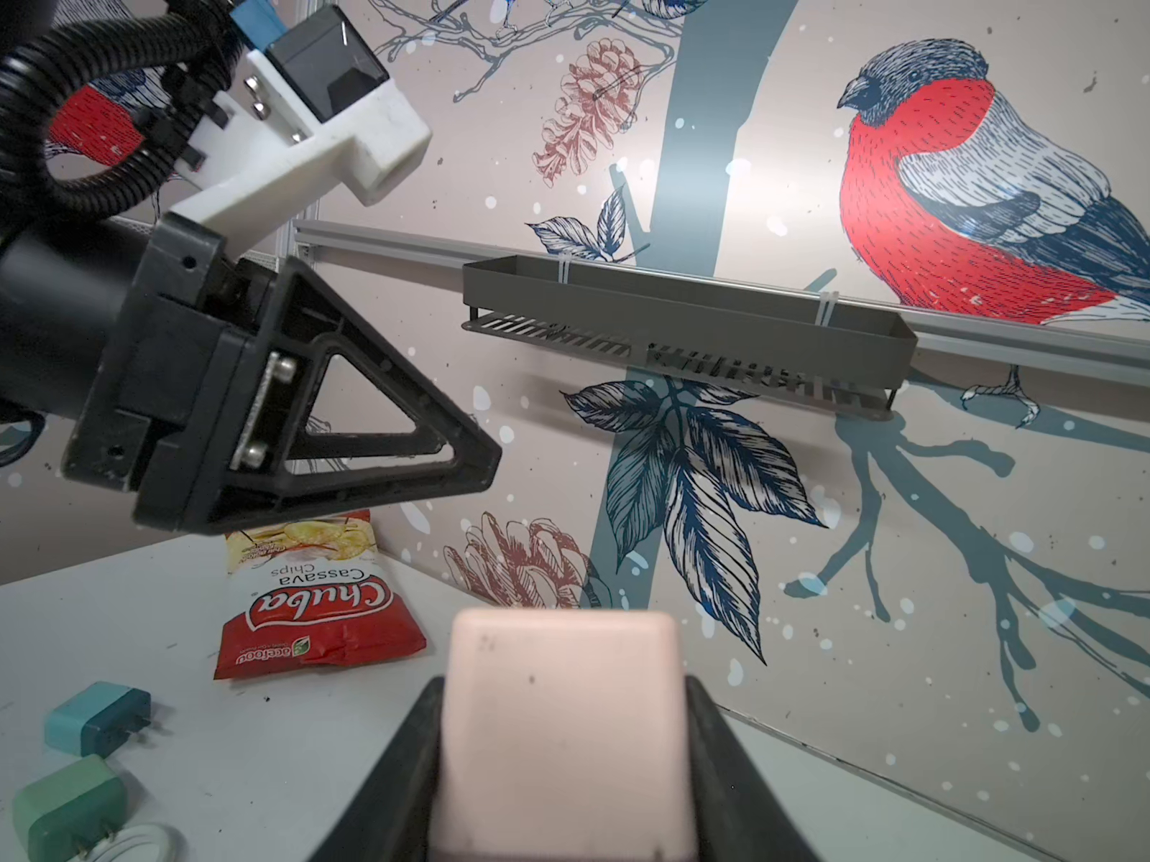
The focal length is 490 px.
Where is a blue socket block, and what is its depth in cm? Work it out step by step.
Position in the image: (94, 723)
Endpoints: (80, 693), (117, 748)
Size in the image = sqrt((117 - 80)**2 + (748 - 693)**2) = 66 px
Real size ~ 4.8 cm
Distance from the camera = focal length * real size / size in the image = 490 * 4.8 / 66 = 35.6 cm
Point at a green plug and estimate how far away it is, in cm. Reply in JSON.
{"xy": [70, 809], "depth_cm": 29.2}
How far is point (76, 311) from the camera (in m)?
0.125
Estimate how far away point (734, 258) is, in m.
0.544
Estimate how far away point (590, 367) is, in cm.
62.0
